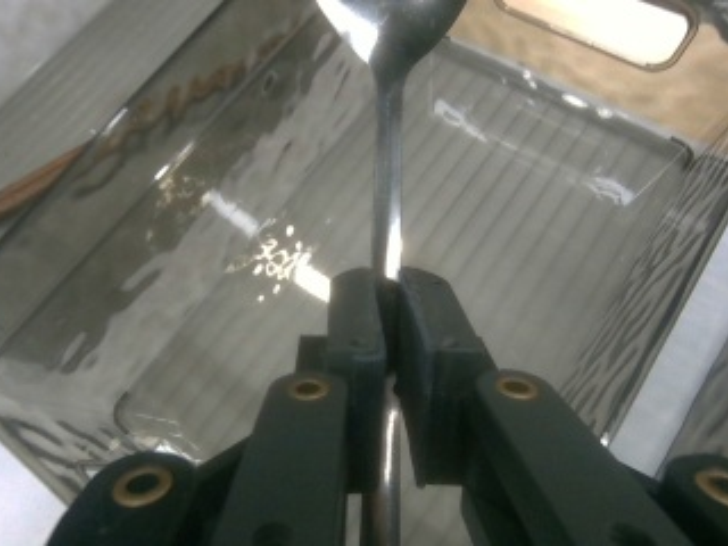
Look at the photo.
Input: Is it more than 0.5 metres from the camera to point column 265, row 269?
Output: No.
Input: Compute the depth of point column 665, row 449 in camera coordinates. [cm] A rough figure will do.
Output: 19 centimetres.
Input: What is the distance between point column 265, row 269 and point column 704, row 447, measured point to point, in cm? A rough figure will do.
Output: 18 centimetres.
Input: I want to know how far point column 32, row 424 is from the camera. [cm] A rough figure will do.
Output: 15 centimetres.
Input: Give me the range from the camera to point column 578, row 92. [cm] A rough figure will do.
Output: 25 centimetres.
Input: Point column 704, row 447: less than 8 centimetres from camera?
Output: No.
